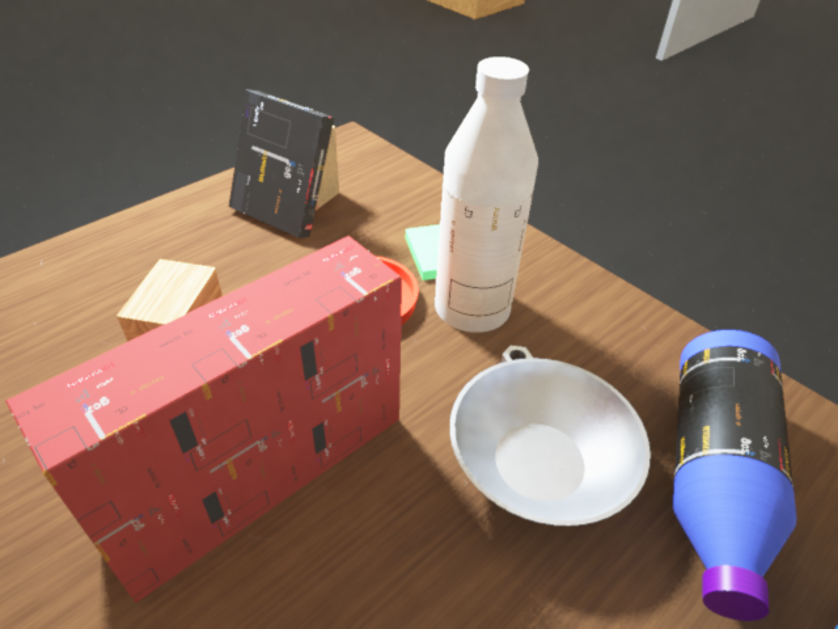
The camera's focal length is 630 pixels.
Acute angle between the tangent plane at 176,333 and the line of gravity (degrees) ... 90°
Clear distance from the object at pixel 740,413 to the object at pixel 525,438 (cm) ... 2 centimetres
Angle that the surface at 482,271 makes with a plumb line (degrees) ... 0°
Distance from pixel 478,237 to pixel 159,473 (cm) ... 25 centimetres
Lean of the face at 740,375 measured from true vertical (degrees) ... 81°
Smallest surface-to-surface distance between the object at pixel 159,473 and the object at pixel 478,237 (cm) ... 9 centimetres
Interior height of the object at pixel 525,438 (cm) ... 3 centimetres
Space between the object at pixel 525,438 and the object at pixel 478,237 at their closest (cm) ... 6 centimetres
